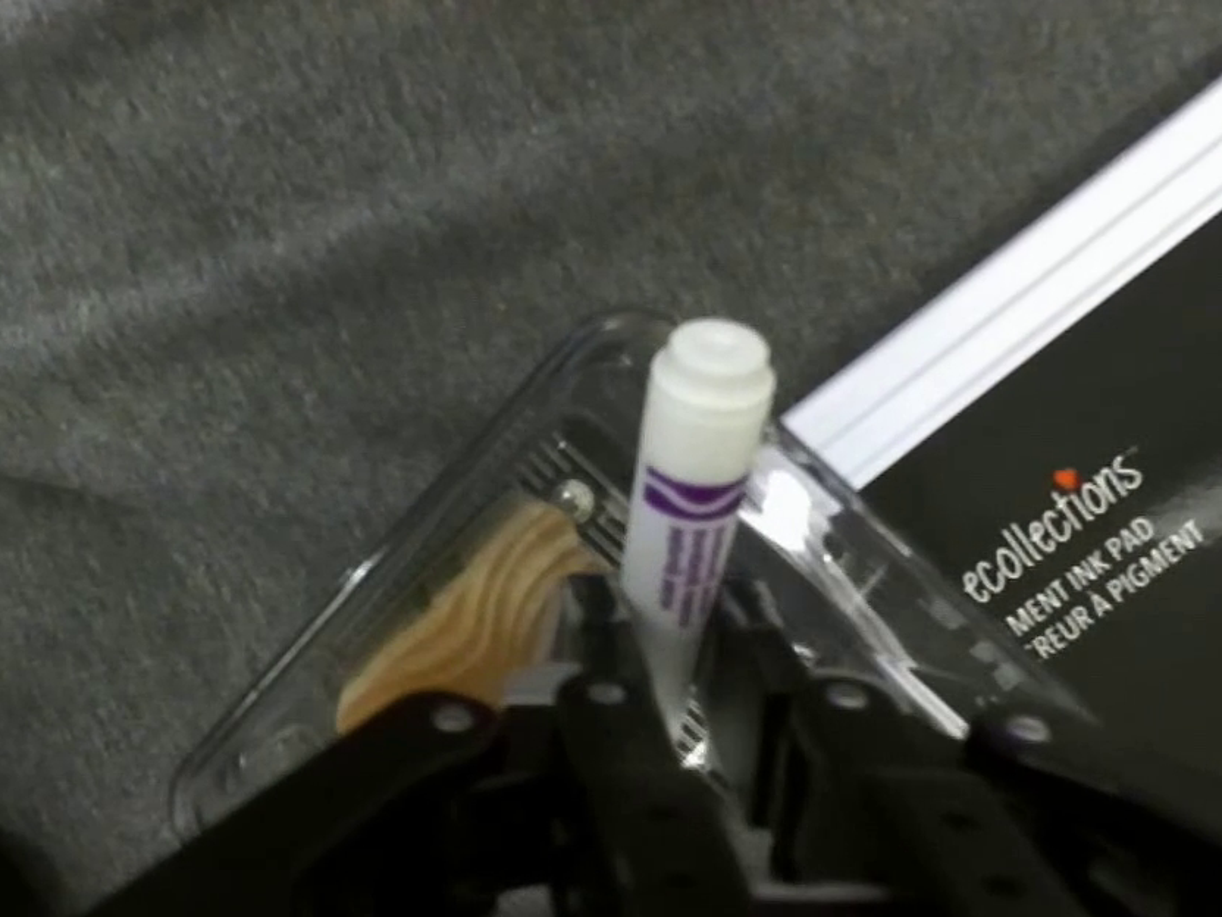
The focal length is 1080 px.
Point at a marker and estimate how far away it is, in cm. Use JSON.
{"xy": [708, 379], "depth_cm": 12.6}
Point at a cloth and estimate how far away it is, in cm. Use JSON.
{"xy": [200, 240], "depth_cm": 22.3}
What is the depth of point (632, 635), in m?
0.15
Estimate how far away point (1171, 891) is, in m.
0.11
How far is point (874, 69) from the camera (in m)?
0.22
